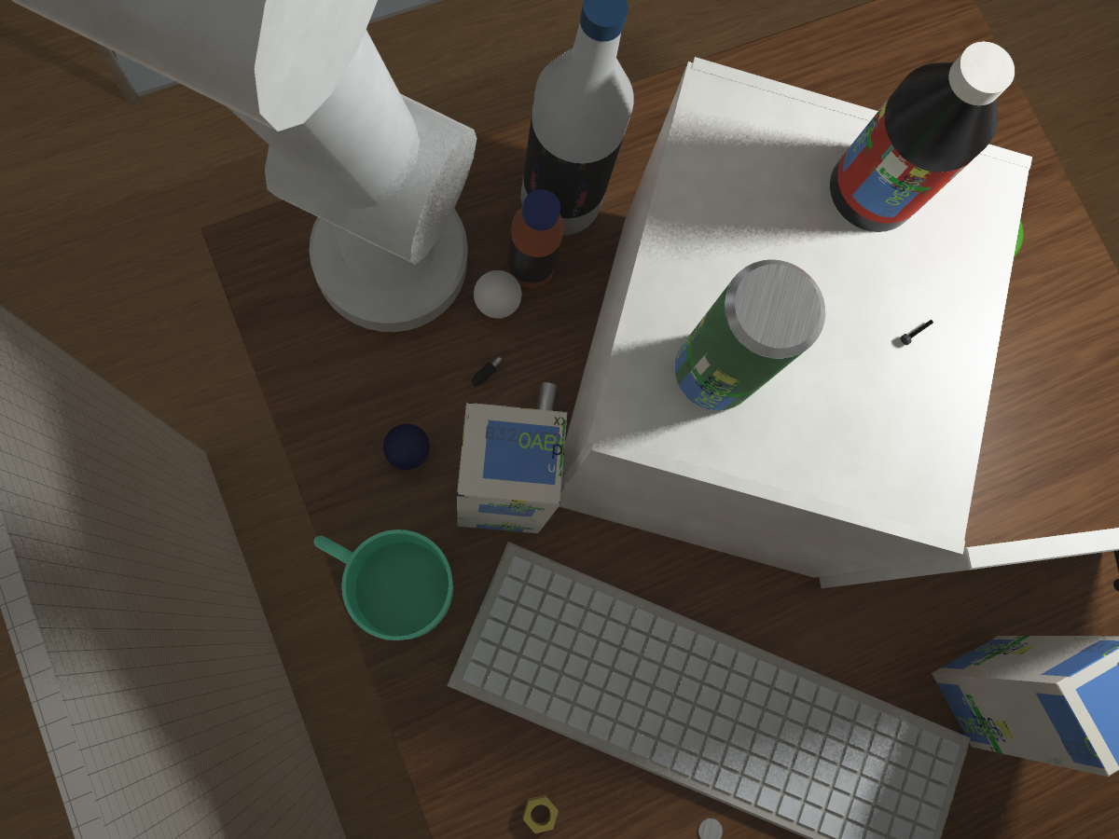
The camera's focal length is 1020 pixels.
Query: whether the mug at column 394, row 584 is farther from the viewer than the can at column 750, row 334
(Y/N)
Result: Y
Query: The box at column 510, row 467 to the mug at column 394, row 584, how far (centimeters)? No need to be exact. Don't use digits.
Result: twenty-three centimetres
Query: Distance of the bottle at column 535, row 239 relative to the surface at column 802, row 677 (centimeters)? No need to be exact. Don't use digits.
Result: forty-four centimetres
